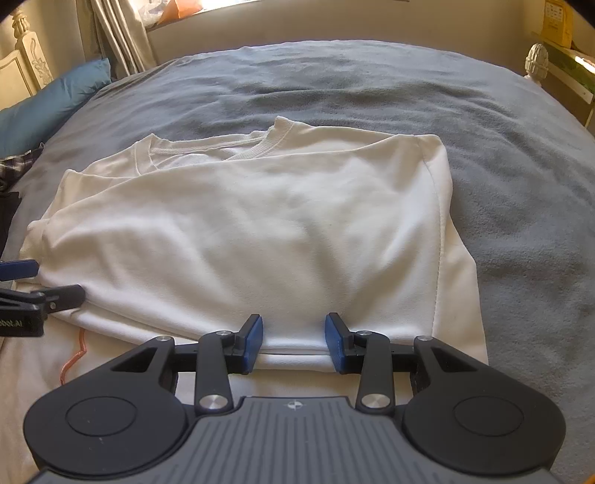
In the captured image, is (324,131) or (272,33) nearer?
(324,131)

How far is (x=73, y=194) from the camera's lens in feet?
0.876

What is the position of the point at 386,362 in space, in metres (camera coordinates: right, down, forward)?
(0.027, 0.032, 0.075)

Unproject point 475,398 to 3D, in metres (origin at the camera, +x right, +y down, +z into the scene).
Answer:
(0.043, 0.035, 0.049)

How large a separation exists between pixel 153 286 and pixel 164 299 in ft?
0.049

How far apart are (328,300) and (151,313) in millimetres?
116

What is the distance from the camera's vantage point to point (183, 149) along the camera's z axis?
0.972 feet

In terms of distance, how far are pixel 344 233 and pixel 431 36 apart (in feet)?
4.725

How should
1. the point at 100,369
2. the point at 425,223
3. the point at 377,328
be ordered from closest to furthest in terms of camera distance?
1. the point at 100,369
2. the point at 377,328
3. the point at 425,223

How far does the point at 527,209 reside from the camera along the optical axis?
7.63 inches

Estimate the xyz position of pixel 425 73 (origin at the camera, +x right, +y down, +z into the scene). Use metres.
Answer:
(0.240, -0.332, 0.390)

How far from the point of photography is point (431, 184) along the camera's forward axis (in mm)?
192

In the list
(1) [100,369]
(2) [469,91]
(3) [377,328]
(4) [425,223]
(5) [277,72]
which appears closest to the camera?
(1) [100,369]

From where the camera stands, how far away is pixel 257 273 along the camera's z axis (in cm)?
17.3

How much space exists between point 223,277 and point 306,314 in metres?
0.059

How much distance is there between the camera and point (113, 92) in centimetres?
60.1

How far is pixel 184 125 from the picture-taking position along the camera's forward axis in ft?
1.090

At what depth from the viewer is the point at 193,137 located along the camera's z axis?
1.028 ft

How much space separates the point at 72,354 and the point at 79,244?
104mm

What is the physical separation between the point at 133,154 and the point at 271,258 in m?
0.255

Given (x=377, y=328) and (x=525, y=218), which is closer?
(x=377, y=328)

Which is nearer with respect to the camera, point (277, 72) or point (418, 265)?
point (418, 265)

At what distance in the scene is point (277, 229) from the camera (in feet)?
0.627
